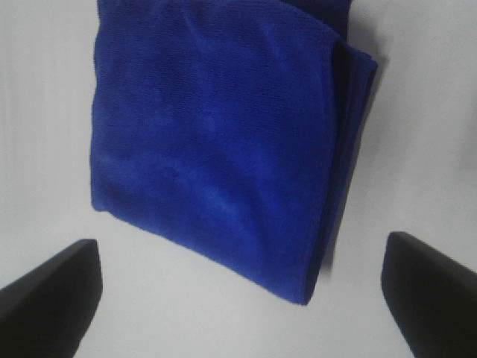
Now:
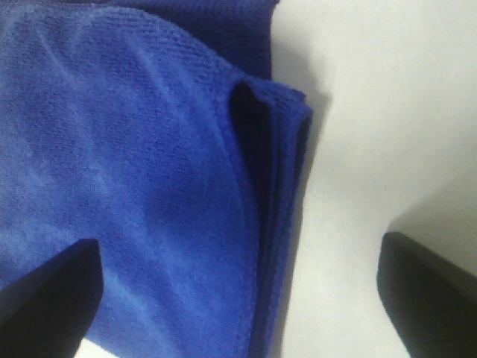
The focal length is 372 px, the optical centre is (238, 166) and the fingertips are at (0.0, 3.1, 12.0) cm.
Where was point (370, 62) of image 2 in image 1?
[417, 36]
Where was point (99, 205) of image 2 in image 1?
[206, 139]
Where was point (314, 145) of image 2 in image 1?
[374, 92]
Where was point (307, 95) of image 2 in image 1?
[372, 56]
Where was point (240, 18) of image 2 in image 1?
[328, 5]
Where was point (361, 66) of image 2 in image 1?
[410, 38]
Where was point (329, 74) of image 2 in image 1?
[388, 44]
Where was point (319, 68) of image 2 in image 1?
[381, 39]
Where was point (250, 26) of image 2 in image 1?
[336, 10]
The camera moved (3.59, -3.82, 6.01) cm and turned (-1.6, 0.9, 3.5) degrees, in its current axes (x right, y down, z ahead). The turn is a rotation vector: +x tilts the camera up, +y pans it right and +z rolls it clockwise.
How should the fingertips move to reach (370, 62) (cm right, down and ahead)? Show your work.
Match in image 1: (417, 36)
Lens distortion: small
With the camera's turn undone = (417, 36) rotated by (1.6, -0.9, -3.5) degrees = (403, 15)
Disparity in y = 15 - 62 = -47 px
Pixels from centre = 15 - 166 = -151 px
Depth = (focal length * move down - pixels from centre * move ahead) / disparity = (372 * (-3.82) - (-151) * 6.01) / (-47) = (-1421.04 - (-907.51)) / (-47) = -513.53 / (-47) = 10.9 cm
Right of the camera = (x - centre x) * depth / focal length = (370 - 238) * 10.9 / 372 = 3.9 cm
Down from the camera = (y - centre y) * depth / focal length = (62 - 166) * 10.9 / 372 = -3.0 cm
From the fingertips = (right, down, depth) - fingertips = (3.9, -3.0, 10.9) - (0.0, 3.1, 12.0) = (3.9, -6.1, -1.1) cm
Would closing now pinch that exact spot? no
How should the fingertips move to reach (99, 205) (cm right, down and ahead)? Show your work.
Match in image 1: (206, 139)
Lens distortion: small
With the camera's turn undone = (206, 139) rotated by (1.6, -0.9, -3.5) degrees = (198, 131)
Disparity in x = 198 - 99 = 99 px
Pixels from centre = 198 - 238 = -40 px
Depth = (focal length * move right - pixels from centre * move ahead) / disparity = (372 * 3.59 - (-40) * 6.01) / 99 = (1335.48 - (-240.4)) / 99 = 1575.88 / 99 = 15.9 cm
Right of the camera = (x - centre x) * depth / focal length = (99 - 238) * 15.9 / 372 = -5.9 cm
Down from the camera = (y - centre y) * depth / focal length = (205 - 166) * 15.9 / 372 = 1.7 cm
From the fingertips = (right, down, depth) - fingertips = (-5.9, 1.7, 15.9) - (0.0, 3.1, 12.0) = (-5.9, -1.4, 3.9) cm
Would closing now pinch that exact spot? no
